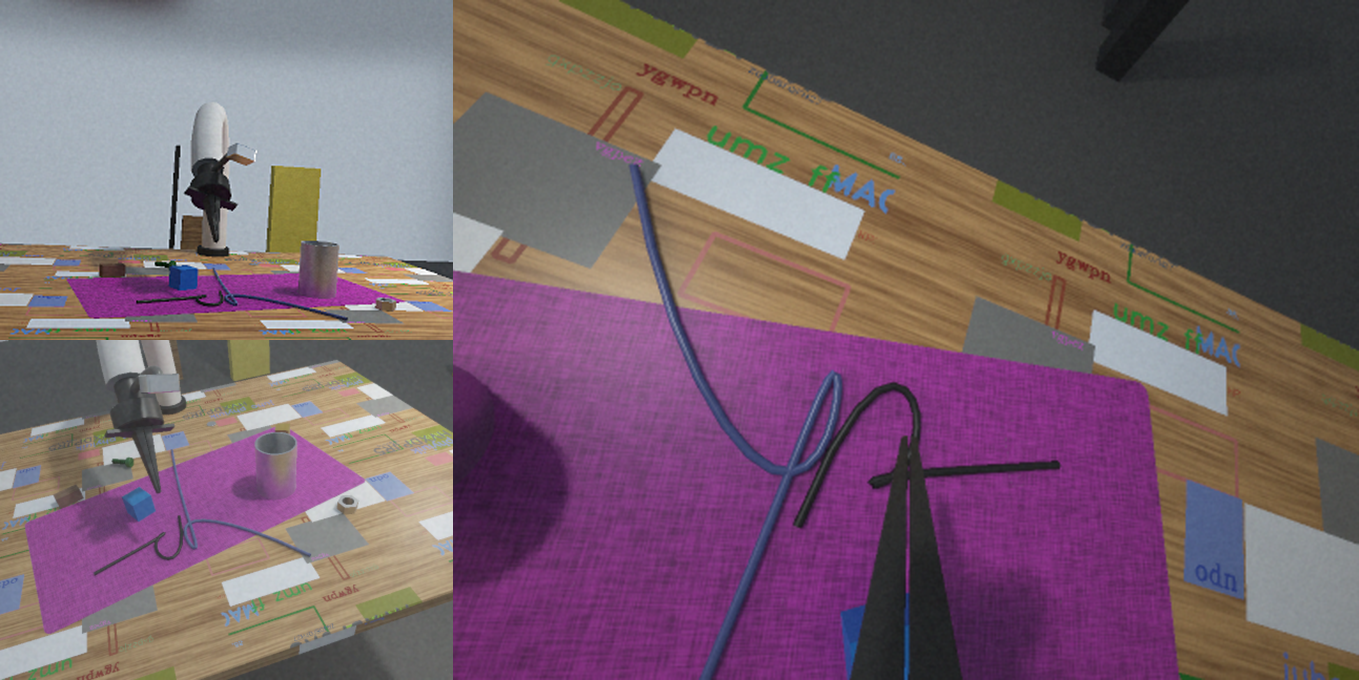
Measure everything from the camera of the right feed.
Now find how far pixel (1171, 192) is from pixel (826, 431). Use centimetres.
They're about 170 cm apart.
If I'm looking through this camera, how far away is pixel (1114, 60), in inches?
Estimated at 58 in.
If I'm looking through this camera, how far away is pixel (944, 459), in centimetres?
Depth: 26 cm.
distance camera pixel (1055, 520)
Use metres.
Maybe 0.27 m.
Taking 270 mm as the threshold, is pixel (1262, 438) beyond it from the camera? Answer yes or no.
Yes.
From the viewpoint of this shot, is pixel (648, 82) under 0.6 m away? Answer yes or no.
Yes.
